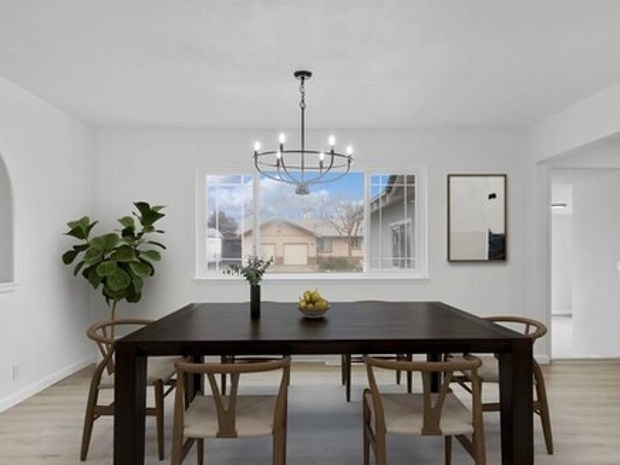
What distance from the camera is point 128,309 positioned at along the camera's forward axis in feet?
17.9

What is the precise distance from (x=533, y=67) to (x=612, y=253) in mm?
3161

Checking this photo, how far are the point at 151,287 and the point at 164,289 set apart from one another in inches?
5.5

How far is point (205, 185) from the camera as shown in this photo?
18.5 ft

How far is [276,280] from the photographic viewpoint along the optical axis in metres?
5.50

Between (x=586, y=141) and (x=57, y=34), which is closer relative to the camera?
(x=57, y=34)

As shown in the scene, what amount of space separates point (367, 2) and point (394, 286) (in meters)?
3.45

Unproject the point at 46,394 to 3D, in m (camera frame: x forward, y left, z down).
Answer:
(4.16, 2.25, 1.38)

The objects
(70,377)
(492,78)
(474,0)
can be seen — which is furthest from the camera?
(70,377)

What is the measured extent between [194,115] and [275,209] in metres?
1.38

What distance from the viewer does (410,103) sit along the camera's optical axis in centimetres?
454

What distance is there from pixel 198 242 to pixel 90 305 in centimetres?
135

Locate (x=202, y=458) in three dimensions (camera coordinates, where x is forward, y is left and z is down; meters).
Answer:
(2.61, 0.58, 1.22)

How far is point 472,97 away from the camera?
4388mm

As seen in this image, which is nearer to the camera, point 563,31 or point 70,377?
point 563,31

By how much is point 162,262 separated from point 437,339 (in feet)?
12.4

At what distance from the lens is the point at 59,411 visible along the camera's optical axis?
3.73m

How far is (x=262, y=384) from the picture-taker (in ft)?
15.1

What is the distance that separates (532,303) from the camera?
5406 millimetres

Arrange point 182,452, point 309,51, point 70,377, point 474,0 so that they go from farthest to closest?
point 70,377, point 309,51, point 474,0, point 182,452

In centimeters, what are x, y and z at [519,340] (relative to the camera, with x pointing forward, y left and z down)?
(242, -103, 53)

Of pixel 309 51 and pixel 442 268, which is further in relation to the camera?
pixel 442 268

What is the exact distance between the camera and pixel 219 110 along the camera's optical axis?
15.6ft
